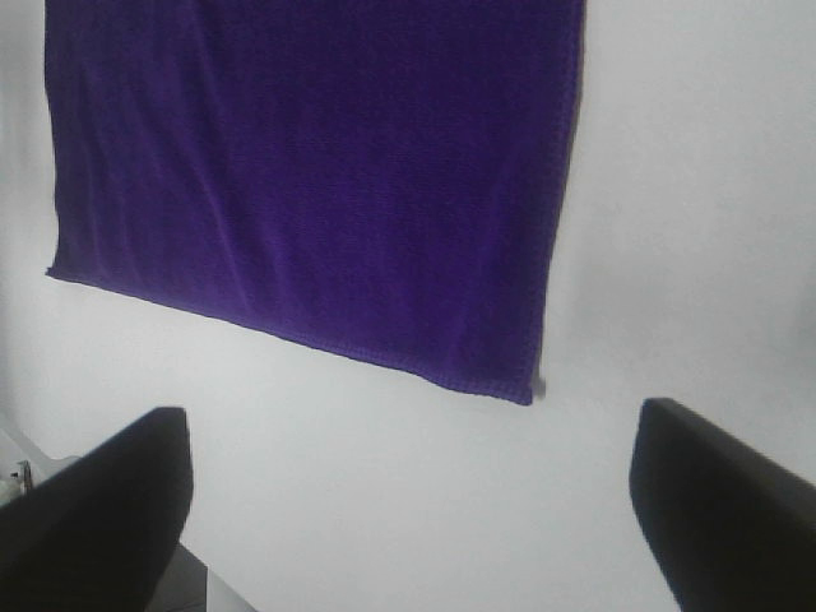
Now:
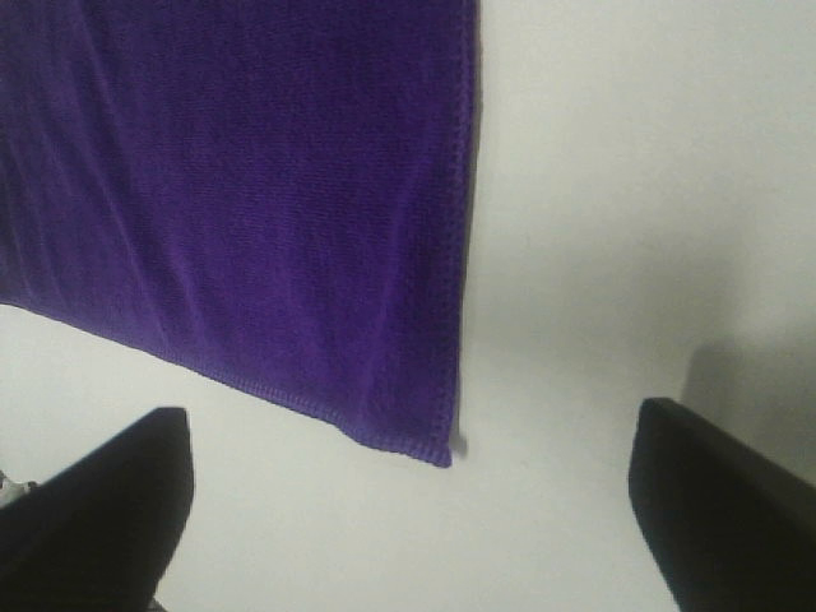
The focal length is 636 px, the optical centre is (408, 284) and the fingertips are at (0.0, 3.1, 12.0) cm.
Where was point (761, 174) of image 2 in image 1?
out of view
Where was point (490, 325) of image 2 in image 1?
[576, 281]
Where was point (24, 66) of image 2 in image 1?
[124, 62]
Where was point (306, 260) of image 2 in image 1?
[402, 230]
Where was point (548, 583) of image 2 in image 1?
[616, 507]
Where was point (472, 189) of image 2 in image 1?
[568, 164]
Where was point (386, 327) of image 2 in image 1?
[482, 281]
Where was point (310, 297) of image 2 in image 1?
[403, 263]
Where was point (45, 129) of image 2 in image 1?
[140, 119]
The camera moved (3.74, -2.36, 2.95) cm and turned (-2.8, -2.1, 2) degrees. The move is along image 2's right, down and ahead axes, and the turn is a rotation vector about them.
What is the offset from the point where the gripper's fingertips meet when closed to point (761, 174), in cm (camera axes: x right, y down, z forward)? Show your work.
Match in image 1: out of view, so can't triangulate
Depth ≈ 12.1 cm
Right of the camera = (x - centre x) * depth / focal length = (761 - 408) * 12.1 / 636 = 6.7 cm
Down from the camera = (y - centre y) * depth / focal length = (174 - 284) * 12.1 / 636 = -2.1 cm
Offset = (right, down, depth) - fingertips = (6.7, -2.1, 12.1) - (0.0, 3.1, 12.0) = (6.7, -5.2, 0.1) cm
Between the fingers? no
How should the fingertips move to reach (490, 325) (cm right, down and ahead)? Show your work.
Match in image 1: (576, 281)
Lens distortion: small
Without the rotation = (576, 281) rotated by (2.8, 2.1, -2) degrees = (601, 243)
Shift in x = 601 - 490 = 111 px
Pixels from centre = 601 - 408 = 193 px
Depth = (focal length * move right - pixels from centre * move ahead) / shift = (636 * 3.74 - 193 * 2.95) / 111 = (2378.64 - 569.35) / 111 = 1809.29 / 111 = 16.3 cm
Right of the camera = (x - centre x) * depth / focal length = (490 - 408) * 16.3 / 636 = 2.1 cm
Down from the camera = (y - centre y) * depth / focal length = (325 - 284) * 16.3 / 636 = 1.1 cm
Offset = (right, down, depth) - fingertips = (2.1, 1.1, 16.3) - (0.0, 3.1, 12.0) = (2.1, -2.0, 4.3) cm
Between the fingers? no
